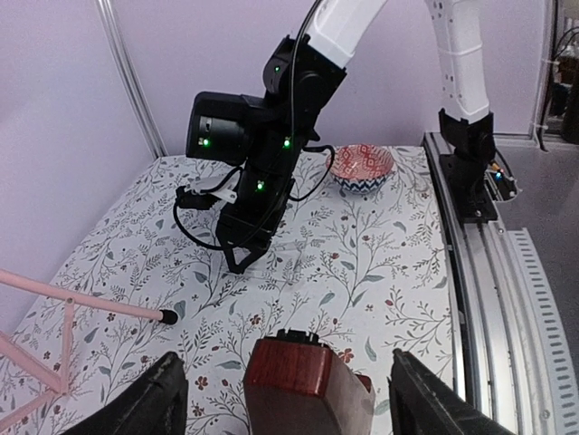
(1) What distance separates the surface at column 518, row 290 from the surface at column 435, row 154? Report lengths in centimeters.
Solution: Roughly 35.3 cm in a straight line.
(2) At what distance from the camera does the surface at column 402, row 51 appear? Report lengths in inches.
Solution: 21.8 in or so.
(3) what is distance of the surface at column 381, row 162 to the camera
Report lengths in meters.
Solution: Roughly 0.534 m from the viewpoint.
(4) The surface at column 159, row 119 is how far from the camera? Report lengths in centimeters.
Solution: Roughly 79.9 cm from the viewpoint.
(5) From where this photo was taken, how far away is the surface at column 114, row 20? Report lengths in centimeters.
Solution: About 60.7 cm.
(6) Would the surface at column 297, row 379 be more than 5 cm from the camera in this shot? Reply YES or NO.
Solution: YES
